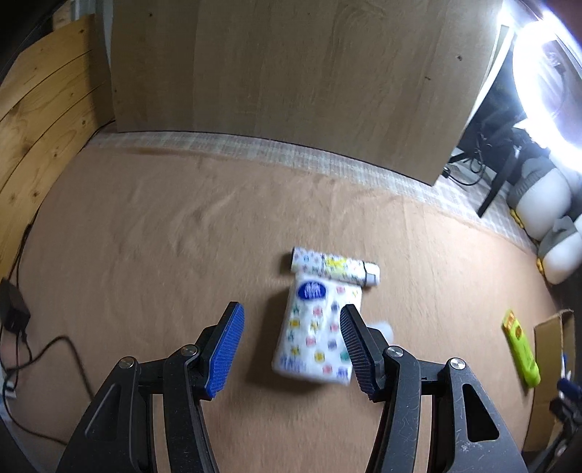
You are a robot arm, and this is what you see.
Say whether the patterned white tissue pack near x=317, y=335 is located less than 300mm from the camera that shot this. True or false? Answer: true
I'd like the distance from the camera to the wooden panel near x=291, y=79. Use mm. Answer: Its depth is about 218mm.
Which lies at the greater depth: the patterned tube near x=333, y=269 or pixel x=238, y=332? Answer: The patterned tube near x=333, y=269, by depth.
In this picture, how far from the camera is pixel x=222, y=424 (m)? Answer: Maybe 0.124m.
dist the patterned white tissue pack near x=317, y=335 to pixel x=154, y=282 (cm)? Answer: Best guess: 14.5cm.
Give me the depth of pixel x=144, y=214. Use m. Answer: 0.201m, roughly.
